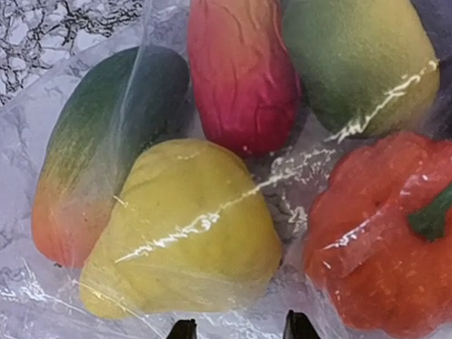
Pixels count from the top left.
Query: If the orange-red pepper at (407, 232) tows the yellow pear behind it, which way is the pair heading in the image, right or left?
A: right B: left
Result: A
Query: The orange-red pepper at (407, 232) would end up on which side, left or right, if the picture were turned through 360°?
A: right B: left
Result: A
